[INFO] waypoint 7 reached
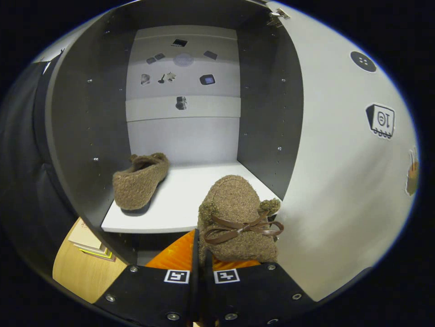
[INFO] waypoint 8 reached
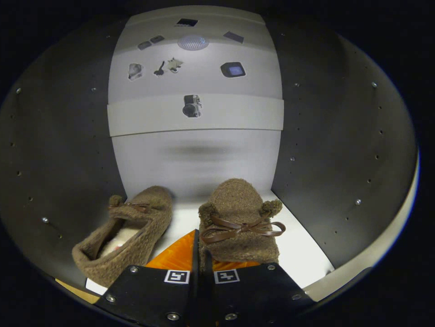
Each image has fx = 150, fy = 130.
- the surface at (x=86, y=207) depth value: 13.5 centimeters
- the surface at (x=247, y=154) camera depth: 28.5 centimeters
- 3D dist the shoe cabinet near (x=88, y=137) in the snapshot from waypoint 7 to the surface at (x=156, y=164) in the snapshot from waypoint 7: 15.1 centimeters
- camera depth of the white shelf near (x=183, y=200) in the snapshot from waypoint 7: 27.0 centimeters
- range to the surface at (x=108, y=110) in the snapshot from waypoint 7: 22.2 centimeters
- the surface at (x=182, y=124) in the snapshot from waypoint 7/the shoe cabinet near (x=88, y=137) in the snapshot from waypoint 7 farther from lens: The surface at (x=182, y=124) in the snapshot from waypoint 7
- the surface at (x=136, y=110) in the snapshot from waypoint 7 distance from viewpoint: 34.2 centimeters
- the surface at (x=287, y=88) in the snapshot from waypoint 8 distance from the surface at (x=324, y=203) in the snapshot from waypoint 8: 23.6 centimeters
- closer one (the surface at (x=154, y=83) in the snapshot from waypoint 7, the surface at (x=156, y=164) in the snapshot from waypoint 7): The surface at (x=156, y=164) in the snapshot from waypoint 7
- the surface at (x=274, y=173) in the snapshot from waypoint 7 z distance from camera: 29.9 centimeters
